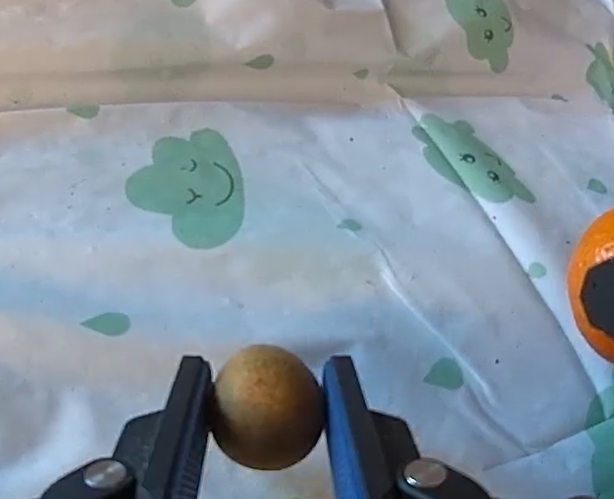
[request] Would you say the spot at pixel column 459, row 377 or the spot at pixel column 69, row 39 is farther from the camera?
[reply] spot at pixel column 69, row 39
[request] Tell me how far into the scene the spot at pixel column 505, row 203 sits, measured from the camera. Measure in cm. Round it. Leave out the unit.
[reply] 22
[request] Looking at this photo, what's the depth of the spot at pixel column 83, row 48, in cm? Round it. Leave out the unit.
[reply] 22
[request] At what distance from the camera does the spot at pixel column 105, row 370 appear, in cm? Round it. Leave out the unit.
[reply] 14
